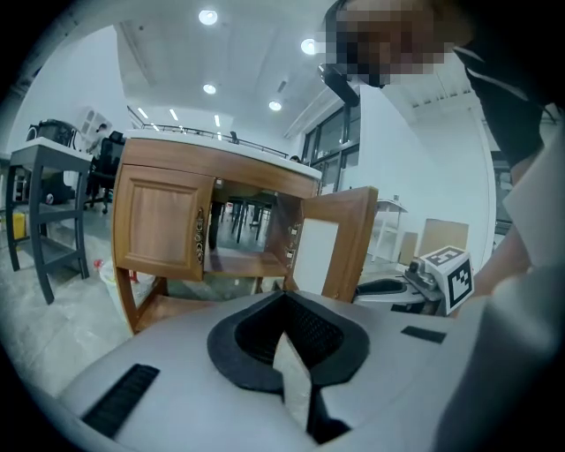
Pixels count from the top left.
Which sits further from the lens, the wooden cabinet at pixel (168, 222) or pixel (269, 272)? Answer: Pixel (269, 272)
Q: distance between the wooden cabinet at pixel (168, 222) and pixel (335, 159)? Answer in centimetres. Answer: 439.8 centimeters
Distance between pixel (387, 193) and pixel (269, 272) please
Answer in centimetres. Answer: 251.1 centimeters
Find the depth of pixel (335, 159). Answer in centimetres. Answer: 368.3 centimeters
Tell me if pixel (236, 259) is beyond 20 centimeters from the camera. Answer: Yes
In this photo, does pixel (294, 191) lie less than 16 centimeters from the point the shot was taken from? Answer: No
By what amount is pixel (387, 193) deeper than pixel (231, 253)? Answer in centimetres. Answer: 143.2 centimeters
